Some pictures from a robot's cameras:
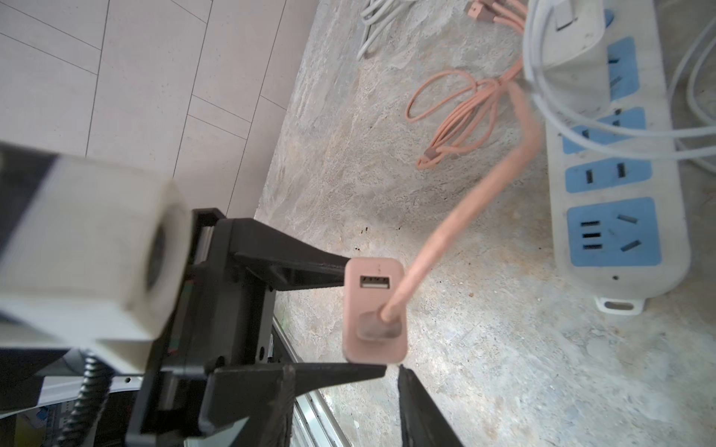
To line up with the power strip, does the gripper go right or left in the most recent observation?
right
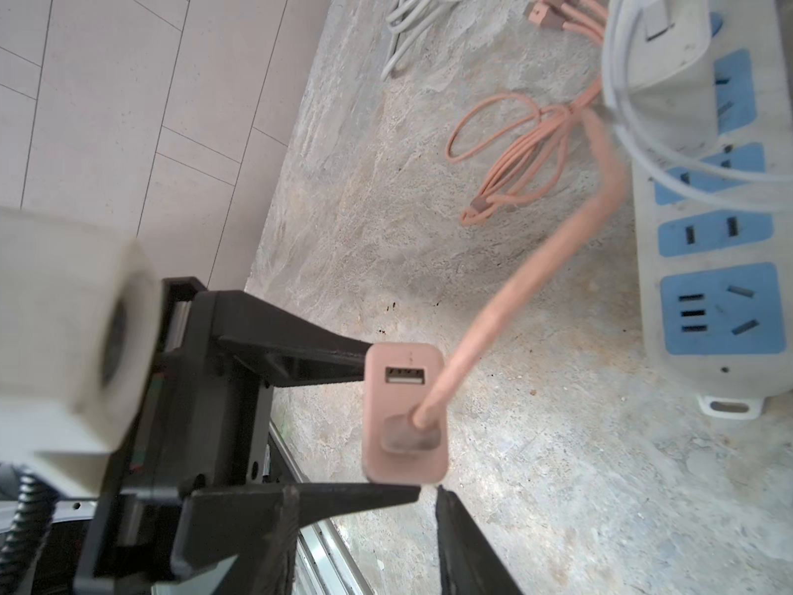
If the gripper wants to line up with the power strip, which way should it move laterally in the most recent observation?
right
